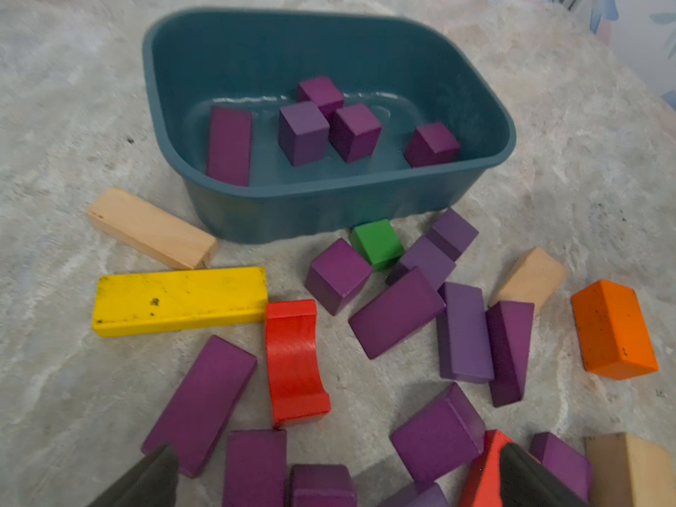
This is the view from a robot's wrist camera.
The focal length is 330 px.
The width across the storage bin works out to 165 mm.
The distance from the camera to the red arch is 187 mm.
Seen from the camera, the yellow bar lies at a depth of 185 mm.
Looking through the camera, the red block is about 171 mm away.
